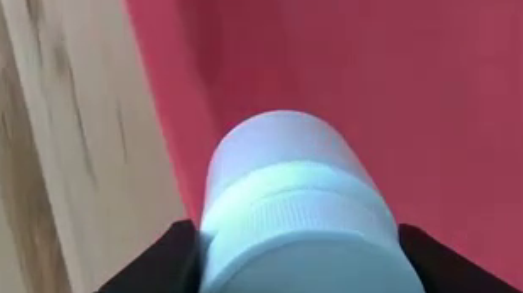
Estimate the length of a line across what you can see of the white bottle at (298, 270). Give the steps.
Physical span ~ 3.2 cm
Edge pixels: (206, 264), (417, 278)
Apparent span = sqrt((417 - 206)**2 + (278 - 264)**2) = 211 px
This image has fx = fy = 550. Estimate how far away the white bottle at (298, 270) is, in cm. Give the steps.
Depth = focal length * physical span / apparent span = 550 * 3.2 / 211 = 8.3 cm
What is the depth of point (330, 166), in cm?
9.8
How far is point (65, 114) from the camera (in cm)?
19.5
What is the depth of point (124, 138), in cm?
19.7
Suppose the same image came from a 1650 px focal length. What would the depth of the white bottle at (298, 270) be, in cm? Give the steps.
Depth = focal length * physical span / apparent span = 1650 * 3.2 / 211 = 25.0 cm
